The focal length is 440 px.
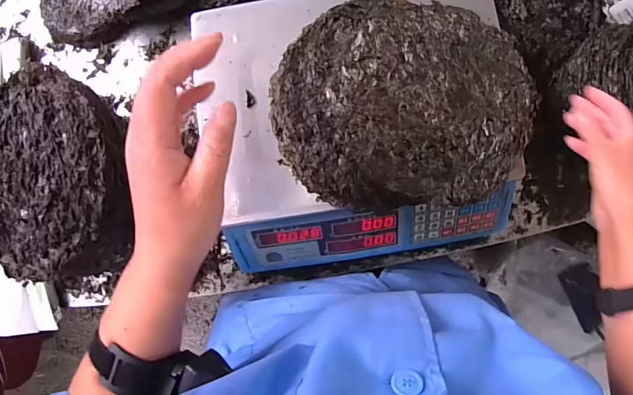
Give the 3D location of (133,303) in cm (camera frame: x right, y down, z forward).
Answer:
(-11.7, 6.7, 25.4)

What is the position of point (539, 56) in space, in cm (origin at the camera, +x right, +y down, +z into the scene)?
(33.0, -21.0, 57.0)

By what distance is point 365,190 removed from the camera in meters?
0.405

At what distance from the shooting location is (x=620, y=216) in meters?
0.310

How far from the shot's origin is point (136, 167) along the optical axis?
23.4 cm

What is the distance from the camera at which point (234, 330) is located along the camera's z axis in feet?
1.517

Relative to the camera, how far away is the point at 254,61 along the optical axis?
43.5 cm

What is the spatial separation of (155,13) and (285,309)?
45.7cm

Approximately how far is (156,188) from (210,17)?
10.98 inches

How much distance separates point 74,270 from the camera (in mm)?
424

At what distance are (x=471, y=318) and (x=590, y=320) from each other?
0.150 meters

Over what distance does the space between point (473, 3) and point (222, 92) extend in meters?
0.286

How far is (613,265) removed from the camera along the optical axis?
314 millimetres

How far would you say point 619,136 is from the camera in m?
0.326

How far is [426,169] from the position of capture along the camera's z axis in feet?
1.242

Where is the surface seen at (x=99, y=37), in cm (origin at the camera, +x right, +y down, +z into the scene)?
(-35.1, -23.4, 59.2)
